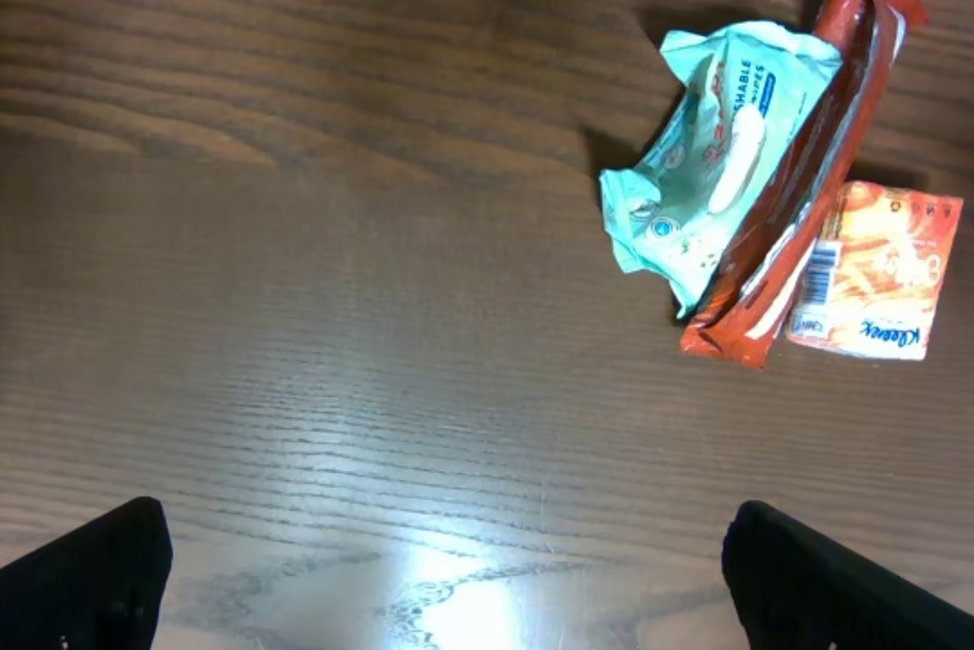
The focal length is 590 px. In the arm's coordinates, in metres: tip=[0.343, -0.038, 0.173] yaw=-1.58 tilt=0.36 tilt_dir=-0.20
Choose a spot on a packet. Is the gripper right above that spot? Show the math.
Packet: at (877, 264)
Where the gripper would land: (413, 357)
Error right in the image ≈ 0.199 m
Error up in the image ≈ 0.046 m
Image right, in the arm's axes = (cos(yaw), sin(yaw)) = (cos(-1.58), sin(-1.58)) = (-0.009, -1.000)
Image up, in the arm's axes = (-sin(yaw), cos(yaw)) = (1.000, -0.009)
Move = error right × image right + error up × image up = 0.199 × (-0.009, -1.000) + 0.046 × (1.000, -0.009) = (0.044, -0.199) m
New position = tip + move = (0.343, -0.038) + (0.044, -0.199) = (0.387, -0.237) m
Distance to move = √(0.044² + (-0.199)²) = 0.204 m
Lined up (within 0.02 m)? 0.204 ≥ 0.02, so no
